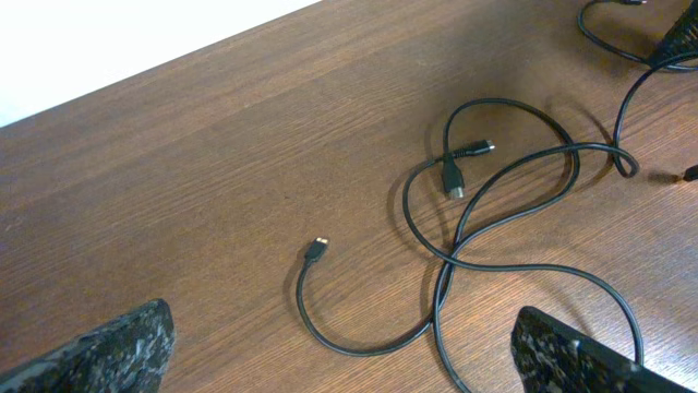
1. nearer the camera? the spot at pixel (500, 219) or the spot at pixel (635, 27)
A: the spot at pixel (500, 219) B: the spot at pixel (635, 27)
A: the spot at pixel (500, 219)
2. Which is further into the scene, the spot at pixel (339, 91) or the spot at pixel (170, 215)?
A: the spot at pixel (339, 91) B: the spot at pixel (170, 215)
A: the spot at pixel (339, 91)
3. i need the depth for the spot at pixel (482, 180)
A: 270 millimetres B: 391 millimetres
B: 391 millimetres
